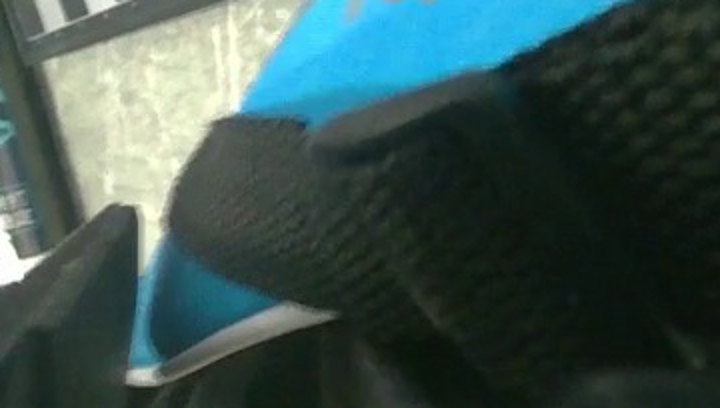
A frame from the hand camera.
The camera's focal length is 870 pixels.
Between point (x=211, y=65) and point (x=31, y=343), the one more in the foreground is point (x=31, y=343).
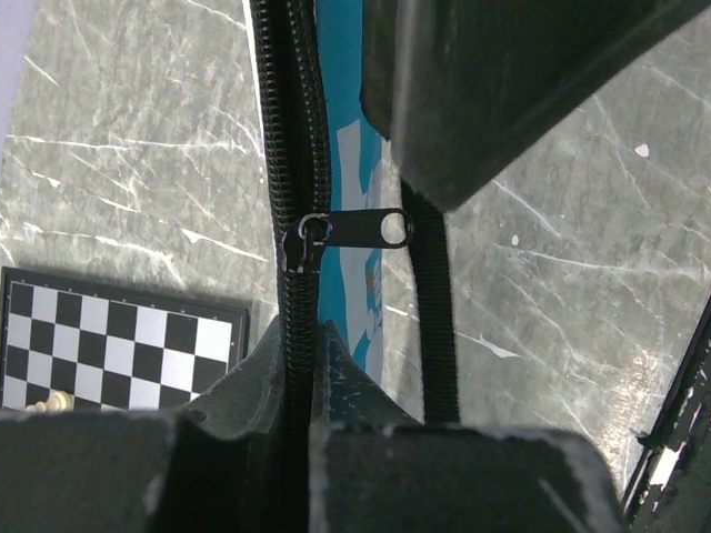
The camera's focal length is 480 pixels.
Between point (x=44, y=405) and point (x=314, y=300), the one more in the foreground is point (x=314, y=300).
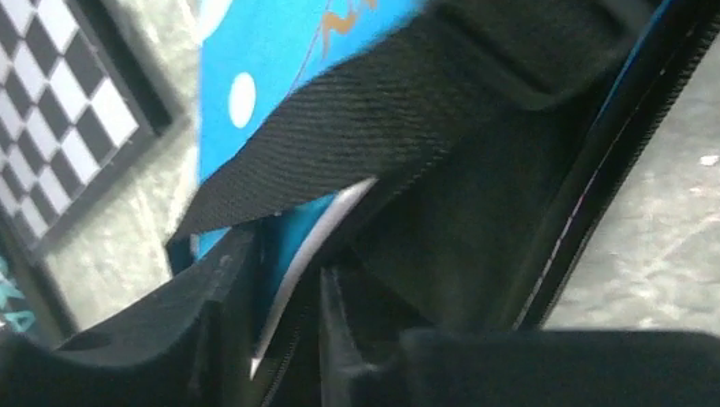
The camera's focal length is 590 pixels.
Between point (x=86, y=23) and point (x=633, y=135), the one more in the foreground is point (x=633, y=135).
